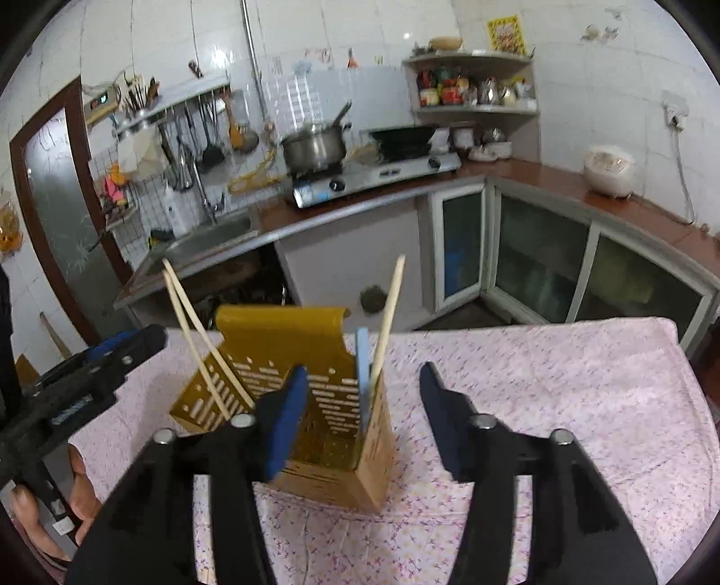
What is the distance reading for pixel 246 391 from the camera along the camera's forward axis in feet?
0.800

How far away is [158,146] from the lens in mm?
844

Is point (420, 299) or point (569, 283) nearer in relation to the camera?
point (569, 283)

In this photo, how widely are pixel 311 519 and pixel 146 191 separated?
1.459 metres

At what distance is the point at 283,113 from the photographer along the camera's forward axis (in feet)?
3.592

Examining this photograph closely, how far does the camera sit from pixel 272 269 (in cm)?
99.3

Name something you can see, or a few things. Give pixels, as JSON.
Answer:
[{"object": "holder", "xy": [288, 360]}]

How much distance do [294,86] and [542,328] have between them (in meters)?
1.413

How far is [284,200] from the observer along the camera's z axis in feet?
3.747

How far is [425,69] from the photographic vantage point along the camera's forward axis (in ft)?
3.814

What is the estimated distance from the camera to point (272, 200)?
3.890 ft

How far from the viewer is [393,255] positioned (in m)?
1.135

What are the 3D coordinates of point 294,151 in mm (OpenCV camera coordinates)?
(-246, -535, 912)

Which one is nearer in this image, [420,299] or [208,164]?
[208,164]

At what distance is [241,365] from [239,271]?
770mm

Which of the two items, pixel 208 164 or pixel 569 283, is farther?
pixel 208 164

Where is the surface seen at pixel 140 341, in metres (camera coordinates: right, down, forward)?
(-0.133, 0.028, 0.126)

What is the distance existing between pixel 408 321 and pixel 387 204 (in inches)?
23.02
